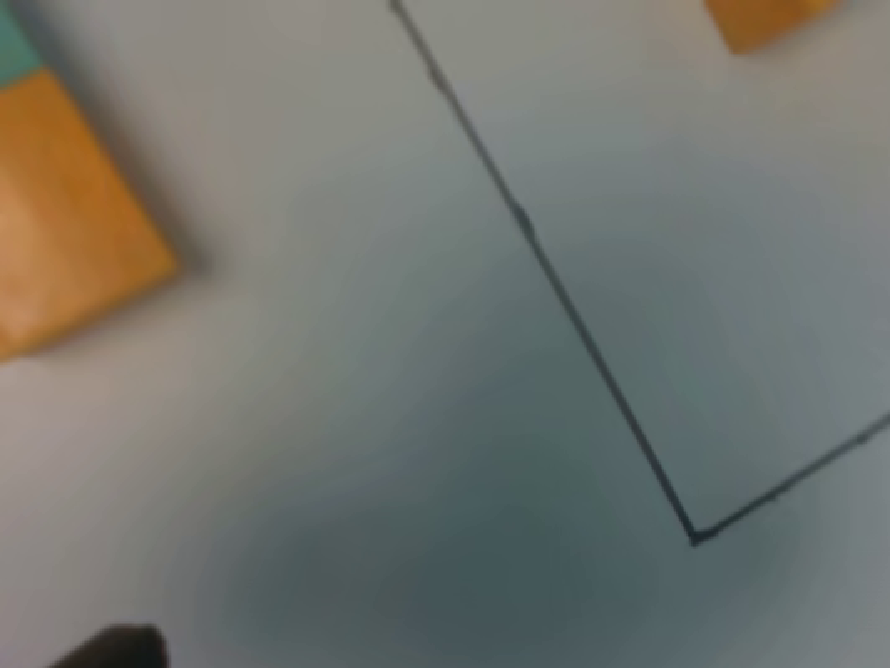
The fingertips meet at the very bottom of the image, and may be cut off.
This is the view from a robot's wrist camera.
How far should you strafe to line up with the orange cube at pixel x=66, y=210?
Left by 0.086 meters.

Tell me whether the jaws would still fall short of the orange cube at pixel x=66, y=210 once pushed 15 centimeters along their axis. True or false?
False.

